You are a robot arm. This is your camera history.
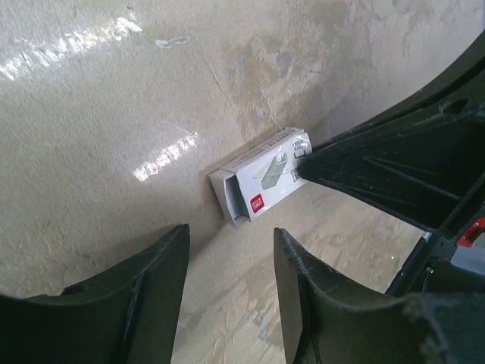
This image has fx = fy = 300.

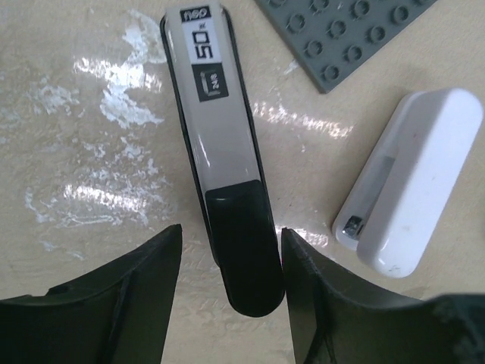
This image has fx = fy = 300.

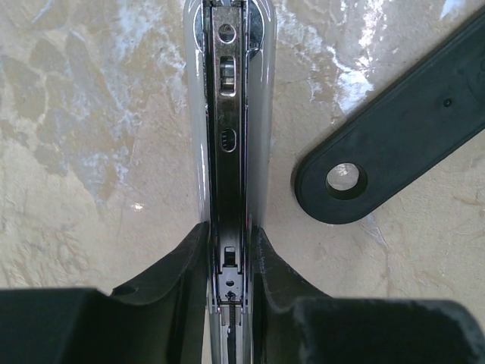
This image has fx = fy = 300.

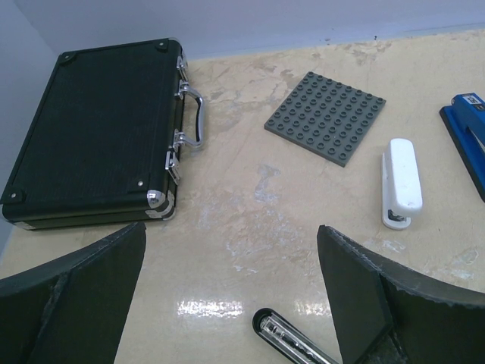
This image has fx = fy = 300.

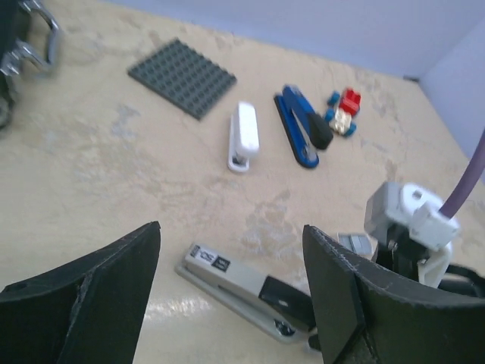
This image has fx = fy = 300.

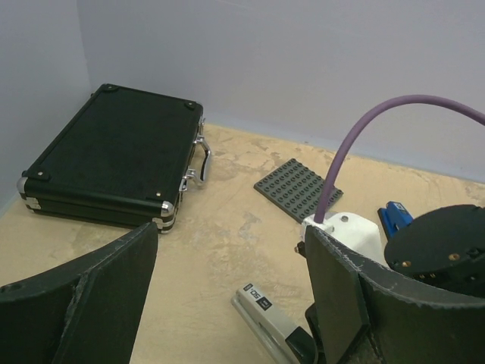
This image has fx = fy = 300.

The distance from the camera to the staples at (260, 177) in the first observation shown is 15.8 centimetres.
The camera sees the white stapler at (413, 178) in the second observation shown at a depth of 14.7 centimetres.
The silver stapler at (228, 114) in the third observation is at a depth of 11.4 centimetres.
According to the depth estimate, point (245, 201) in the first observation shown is 15.5 centimetres from the camera.
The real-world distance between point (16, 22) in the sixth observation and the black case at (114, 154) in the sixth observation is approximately 22.8 centimetres.
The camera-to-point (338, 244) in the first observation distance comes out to 24.8 centimetres.
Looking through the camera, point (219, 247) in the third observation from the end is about 35.3 centimetres away.
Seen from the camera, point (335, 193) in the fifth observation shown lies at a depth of 46.2 centimetres.
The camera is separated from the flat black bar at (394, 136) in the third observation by 12.9 centimetres.
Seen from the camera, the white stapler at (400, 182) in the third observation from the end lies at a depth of 31.4 centimetres.
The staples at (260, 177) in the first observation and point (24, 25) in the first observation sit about 11.3 centimetres from each other.
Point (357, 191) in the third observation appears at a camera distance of 14.3 centimetres.
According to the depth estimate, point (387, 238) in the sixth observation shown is 52.2 centimetres from the camera.
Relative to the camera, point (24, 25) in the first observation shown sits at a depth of 9.9 centimetres.
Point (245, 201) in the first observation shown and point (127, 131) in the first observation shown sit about 6.7 centimetres from each other.
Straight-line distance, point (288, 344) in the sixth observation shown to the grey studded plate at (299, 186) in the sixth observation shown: 30.2 centimetres.
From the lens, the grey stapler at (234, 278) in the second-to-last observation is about 28.3 centimetres away.
